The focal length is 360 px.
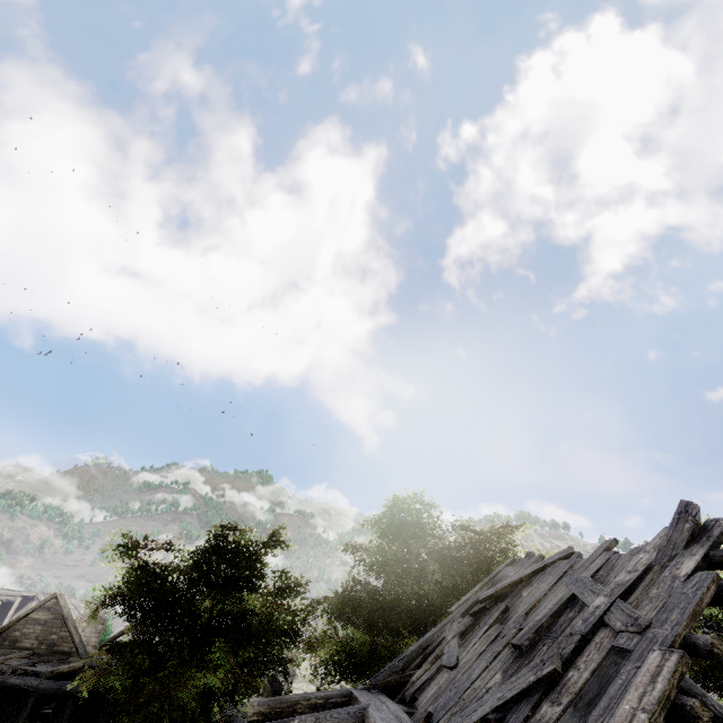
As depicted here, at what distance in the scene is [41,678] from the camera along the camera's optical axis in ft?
61.5

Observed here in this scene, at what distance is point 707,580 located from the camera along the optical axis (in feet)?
13.8

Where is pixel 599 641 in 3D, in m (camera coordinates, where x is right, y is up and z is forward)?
(3.05, -3.58, 4.63)

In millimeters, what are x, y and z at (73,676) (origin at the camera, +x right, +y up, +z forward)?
(-16105, -17624, 20250)

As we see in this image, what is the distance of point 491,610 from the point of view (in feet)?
26.8

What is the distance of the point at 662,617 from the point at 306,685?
41.5 metres

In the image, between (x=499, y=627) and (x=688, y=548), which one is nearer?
(x=688, y=548)

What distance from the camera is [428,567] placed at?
1320 cm

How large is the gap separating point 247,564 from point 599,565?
1497 centimetres

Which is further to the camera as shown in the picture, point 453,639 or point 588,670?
point 453,639

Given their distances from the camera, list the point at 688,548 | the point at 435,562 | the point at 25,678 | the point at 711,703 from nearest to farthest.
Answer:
the point at 688,548 < the point at 711,703 < the point at 435,562 < the point at 25,678

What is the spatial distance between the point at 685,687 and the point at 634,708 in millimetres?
6336

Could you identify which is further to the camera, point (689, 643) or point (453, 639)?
point (453, 639)

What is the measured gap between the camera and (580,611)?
18.4 feet

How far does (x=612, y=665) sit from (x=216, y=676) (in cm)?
1332

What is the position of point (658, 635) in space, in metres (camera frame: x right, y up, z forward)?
(3.29, -3.04, 4.02)

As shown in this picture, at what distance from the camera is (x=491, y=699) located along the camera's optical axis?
494cm

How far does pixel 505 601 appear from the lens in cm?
807

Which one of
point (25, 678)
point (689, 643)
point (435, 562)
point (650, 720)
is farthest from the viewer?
point (25, 678)

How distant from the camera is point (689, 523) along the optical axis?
5.21 metres

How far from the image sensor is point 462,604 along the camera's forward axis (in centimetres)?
976

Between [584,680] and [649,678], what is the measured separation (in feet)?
3.29

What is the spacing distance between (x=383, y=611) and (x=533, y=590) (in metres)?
10.4
